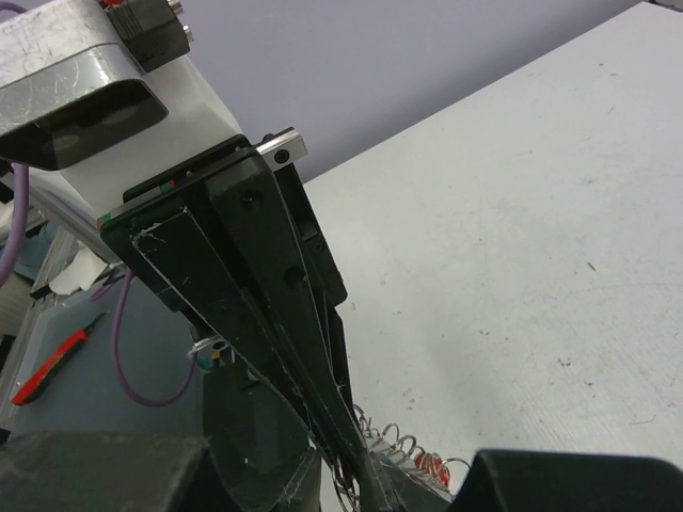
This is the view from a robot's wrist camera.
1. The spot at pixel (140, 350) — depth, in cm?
~64.2 centimetres.
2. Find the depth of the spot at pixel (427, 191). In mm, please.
~589 millimetres.
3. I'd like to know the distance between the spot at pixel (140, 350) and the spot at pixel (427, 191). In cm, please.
~49.3 centimetres.
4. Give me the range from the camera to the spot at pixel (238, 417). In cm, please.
~48.8 centimetres.
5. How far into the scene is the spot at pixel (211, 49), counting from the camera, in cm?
~61.6 centimetres.
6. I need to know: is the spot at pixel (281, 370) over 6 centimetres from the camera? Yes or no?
Yes.
